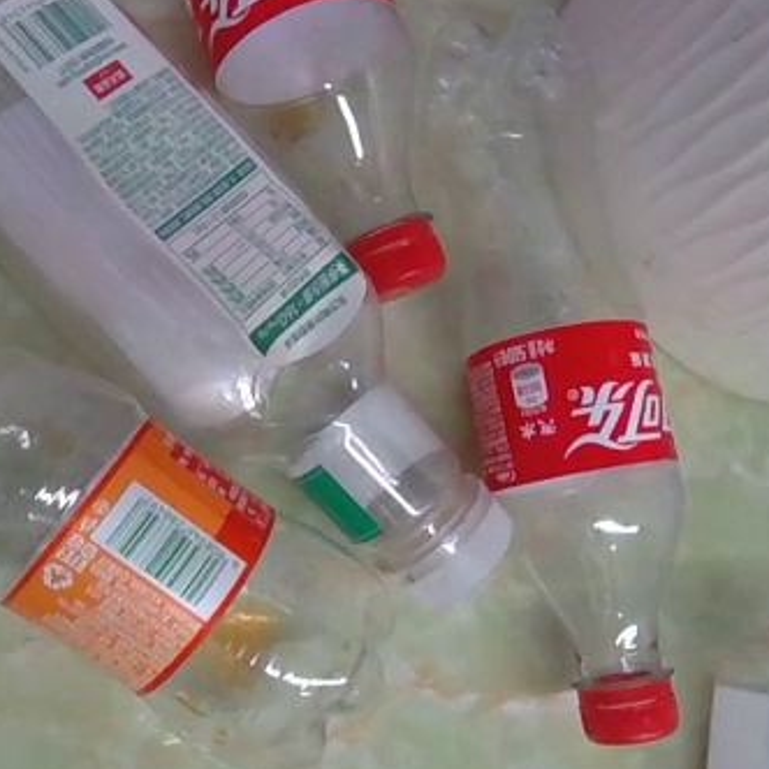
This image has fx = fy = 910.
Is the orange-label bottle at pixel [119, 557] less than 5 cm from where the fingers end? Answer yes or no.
No

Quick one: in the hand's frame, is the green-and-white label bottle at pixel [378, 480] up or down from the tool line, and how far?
7.5 cm down

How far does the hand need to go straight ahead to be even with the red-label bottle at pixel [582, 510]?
Around 15.3 cm

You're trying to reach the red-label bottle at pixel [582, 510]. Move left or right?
Right

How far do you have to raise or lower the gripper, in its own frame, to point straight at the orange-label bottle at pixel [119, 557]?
5.9 cm down

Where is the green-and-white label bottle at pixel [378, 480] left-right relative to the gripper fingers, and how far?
0.9 cm to the left

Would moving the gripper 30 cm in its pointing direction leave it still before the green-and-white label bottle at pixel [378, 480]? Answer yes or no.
No

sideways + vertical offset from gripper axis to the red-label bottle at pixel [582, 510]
5.2 cm to the right; 9.1 cm down

